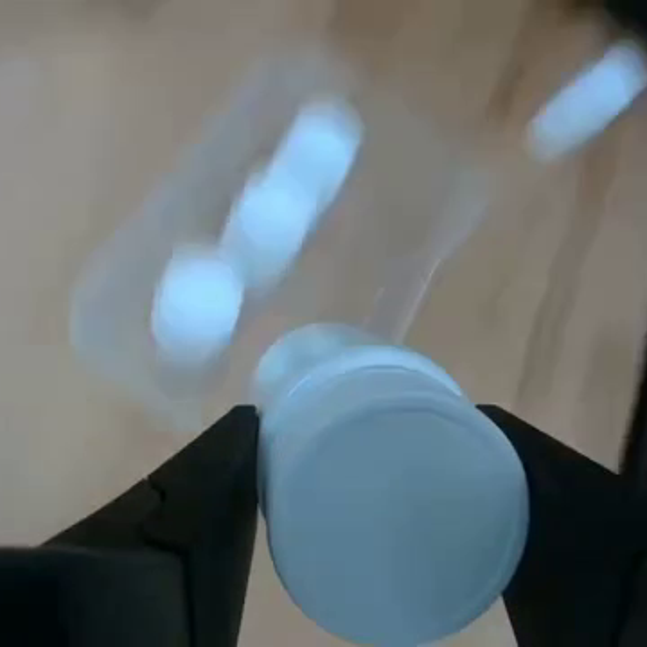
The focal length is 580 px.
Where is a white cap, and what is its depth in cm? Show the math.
Pixel: (593, 99)
Edges: (571, 82), (606, 123)
Span in the image = sqrt((606 - 571)**2 + (123 - 82)**2) = 54 px
True span ~ 4.1 cm
Depth = focal length * true span / span in the image = 580 * 4.1 / 54 = 44.0 cm
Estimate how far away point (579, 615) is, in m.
0.066
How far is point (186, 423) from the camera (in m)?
0.312
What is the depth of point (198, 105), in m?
0.378
